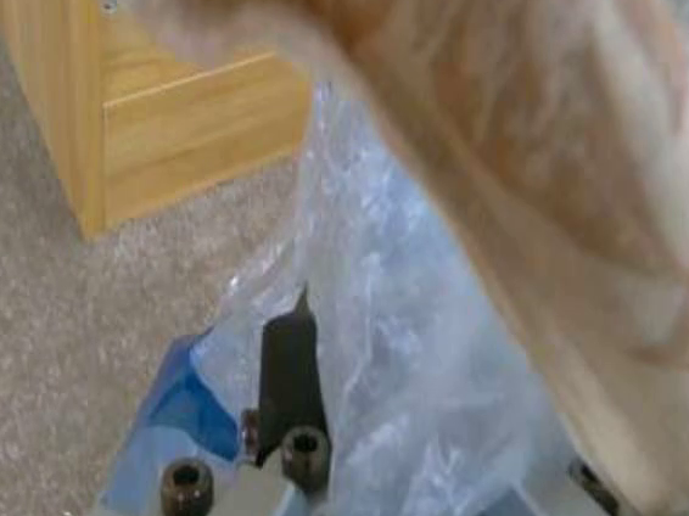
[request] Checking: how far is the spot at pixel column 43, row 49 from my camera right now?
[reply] 0.407 meters.
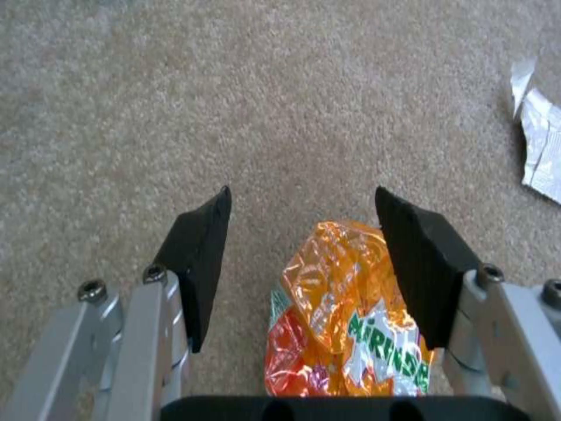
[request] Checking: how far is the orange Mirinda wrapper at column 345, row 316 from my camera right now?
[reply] 0.147 meters.
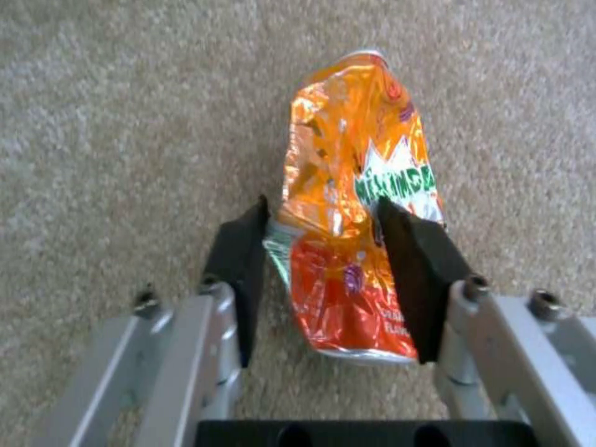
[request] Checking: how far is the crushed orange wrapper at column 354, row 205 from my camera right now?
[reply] 0.126 meters.
